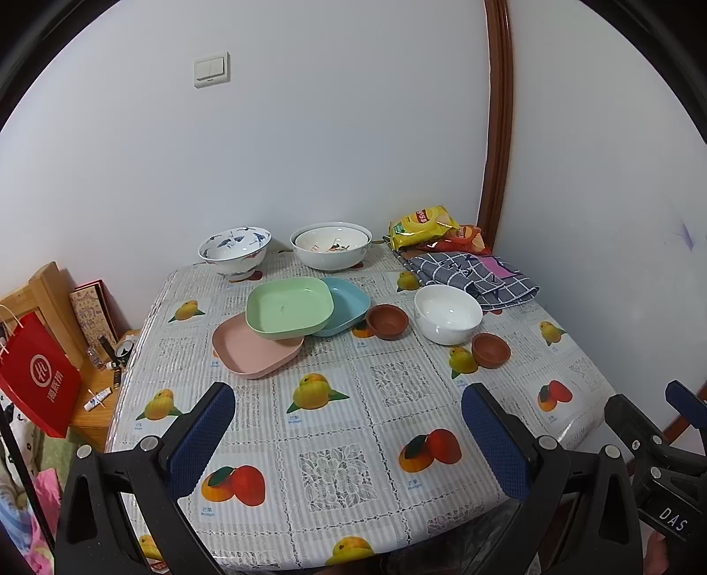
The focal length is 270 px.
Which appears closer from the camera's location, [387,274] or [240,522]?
[240,522]

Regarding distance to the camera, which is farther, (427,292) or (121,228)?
(121,228)

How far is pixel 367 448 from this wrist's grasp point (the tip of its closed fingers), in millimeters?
223

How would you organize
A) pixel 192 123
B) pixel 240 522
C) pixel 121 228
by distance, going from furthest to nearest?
pixel 121 228 > pixel 192 123 > pixel 240 522

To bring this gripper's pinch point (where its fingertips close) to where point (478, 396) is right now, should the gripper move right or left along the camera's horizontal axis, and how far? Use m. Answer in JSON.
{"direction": "right", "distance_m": 0.053}

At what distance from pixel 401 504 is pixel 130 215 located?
0.869 meters

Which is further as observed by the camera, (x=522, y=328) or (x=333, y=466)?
(x=522, y=328)

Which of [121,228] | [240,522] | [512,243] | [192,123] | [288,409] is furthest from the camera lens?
[512,243]

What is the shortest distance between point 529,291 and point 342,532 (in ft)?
1.873

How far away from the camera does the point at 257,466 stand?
276 millimetres

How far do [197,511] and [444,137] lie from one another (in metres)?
0.963

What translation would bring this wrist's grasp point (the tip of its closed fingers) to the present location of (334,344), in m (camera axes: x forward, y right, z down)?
(0.318, -0.024, 0.026)

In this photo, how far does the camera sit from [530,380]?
373 mm

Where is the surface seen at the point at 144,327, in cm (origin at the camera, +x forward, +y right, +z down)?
(46.4, -44.2, 4.3)

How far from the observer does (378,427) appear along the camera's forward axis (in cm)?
32.7

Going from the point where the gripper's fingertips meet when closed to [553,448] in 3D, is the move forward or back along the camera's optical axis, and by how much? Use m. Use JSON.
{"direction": "back", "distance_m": 0.071}

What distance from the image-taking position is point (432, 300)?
483 mm

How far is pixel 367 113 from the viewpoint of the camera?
0.569 m

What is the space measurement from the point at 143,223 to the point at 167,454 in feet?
2.533

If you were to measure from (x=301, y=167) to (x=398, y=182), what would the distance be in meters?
0.272

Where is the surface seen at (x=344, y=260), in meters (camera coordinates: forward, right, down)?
(0.589, -0.010, -0.102)

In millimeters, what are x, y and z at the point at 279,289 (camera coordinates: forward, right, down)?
(489, -127, -32)

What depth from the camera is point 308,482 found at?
26.6 centimetres

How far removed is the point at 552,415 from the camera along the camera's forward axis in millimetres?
314

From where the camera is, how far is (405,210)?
75.8 centimetres

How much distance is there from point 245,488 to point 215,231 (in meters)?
0.624

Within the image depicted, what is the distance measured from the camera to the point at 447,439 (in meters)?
0.307
